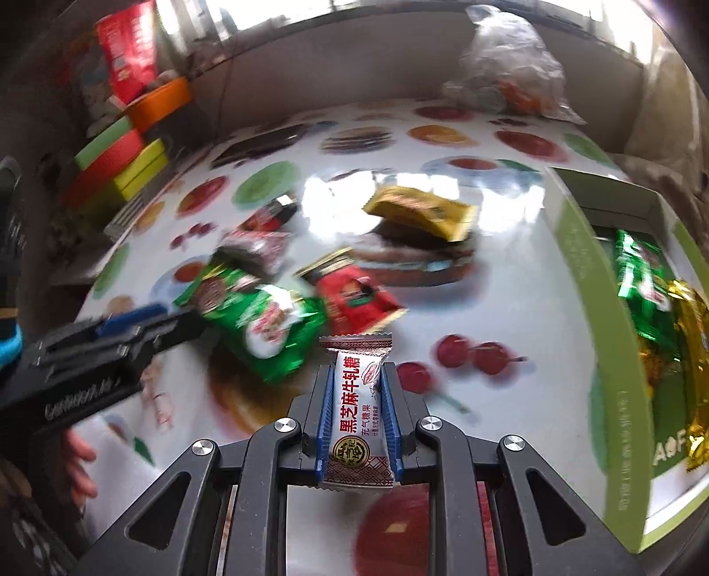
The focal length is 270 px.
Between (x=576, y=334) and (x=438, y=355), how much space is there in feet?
0.277

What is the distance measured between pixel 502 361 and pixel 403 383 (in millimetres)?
52

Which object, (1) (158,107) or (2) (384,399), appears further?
(1) (158,107)

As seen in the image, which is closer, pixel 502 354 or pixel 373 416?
pixel 373 416

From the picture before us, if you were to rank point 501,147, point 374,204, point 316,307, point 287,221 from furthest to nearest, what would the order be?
point 501,147, point 287,221, point 374,204, point 316,307

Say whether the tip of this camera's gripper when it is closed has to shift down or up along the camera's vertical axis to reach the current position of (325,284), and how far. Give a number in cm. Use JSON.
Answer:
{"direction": "up", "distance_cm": 4.6}

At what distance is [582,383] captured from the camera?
0.326 feet

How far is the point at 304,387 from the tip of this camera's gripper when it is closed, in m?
0.029

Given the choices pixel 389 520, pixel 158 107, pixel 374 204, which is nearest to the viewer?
pixel 389 520

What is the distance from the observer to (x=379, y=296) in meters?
0.143

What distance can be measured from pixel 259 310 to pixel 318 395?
72 millimetres

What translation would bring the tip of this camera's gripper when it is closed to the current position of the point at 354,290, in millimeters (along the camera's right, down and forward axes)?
(-1, -42, 16)

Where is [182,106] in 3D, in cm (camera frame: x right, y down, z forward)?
(-41.5, -47.3, 43.4)

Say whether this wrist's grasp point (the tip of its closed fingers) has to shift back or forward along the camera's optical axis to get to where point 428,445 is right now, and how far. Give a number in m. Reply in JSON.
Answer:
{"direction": "back", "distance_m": 0.059}

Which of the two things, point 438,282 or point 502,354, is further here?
point 438,282

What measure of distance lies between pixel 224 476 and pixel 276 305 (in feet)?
0.324

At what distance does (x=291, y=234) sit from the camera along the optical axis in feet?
0.690

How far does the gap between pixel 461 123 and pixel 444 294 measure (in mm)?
301

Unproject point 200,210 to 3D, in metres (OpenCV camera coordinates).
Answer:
(-0.189, -0.112, 0.286)

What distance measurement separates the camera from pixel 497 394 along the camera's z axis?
0.365 ft

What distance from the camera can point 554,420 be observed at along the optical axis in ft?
0.312

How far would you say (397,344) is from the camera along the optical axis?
138 mm

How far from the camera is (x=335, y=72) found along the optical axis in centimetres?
41.3

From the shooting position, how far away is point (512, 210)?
17.9cm

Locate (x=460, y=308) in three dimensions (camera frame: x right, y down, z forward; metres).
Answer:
(0.058, 0.004, 0.142)

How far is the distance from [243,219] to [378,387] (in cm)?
21.4

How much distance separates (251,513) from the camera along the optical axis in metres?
0.042
